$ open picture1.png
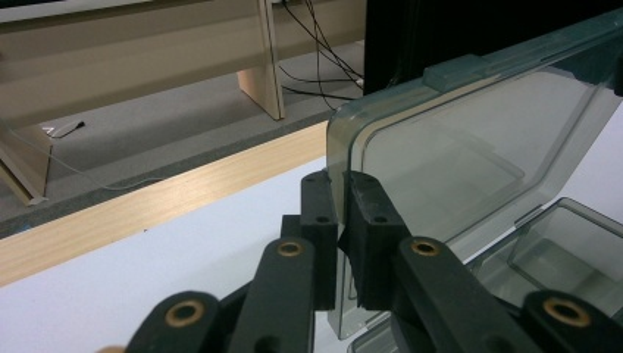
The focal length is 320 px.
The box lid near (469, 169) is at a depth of 19 cm.
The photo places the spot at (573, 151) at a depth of 25 cm.
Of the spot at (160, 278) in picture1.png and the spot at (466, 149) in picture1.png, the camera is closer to the spot at (466, 149) in picture1.png.
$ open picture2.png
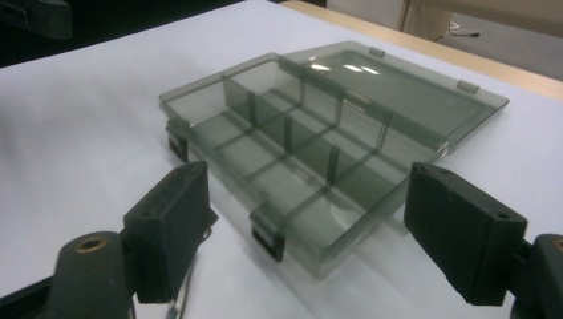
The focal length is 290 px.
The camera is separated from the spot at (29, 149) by 27 cm.
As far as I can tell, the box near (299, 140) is 23 cm from the camera.
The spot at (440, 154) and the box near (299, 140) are 10 cm apart.
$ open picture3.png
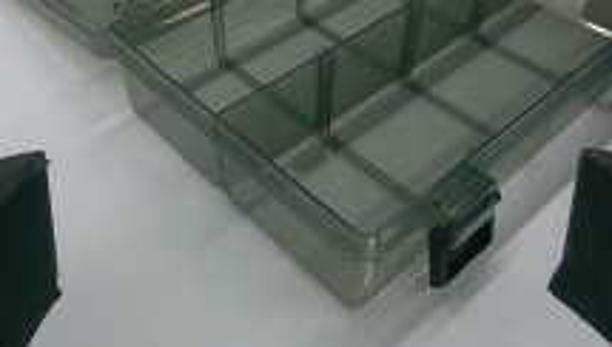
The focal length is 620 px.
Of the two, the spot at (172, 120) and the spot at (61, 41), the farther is the spot at (61, 41).
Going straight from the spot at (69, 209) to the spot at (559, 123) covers 18 cm.
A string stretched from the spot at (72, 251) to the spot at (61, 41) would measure 12 cm.
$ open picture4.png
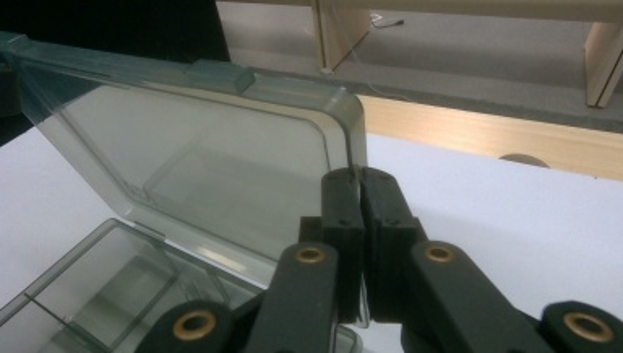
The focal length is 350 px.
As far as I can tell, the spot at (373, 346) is 21 cm from the camera.
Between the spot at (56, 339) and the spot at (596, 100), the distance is 173 cm.
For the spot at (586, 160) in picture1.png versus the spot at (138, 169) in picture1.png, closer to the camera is the spot at (586, 160) in picture1.png.
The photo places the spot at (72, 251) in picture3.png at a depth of 20 cm.
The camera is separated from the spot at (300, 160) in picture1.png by 40 cm.
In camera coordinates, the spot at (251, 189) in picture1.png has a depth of 33 cm.
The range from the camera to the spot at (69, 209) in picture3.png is 22 cm.
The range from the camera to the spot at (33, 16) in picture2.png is 18 cm.
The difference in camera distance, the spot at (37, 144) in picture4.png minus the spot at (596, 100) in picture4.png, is -91 cm.
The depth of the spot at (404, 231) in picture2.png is 20 cm.
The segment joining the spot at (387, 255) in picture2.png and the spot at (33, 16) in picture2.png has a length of 27 cm.
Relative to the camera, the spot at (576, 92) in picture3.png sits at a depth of 22 cm.
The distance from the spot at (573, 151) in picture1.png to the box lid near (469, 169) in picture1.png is 13 cm.
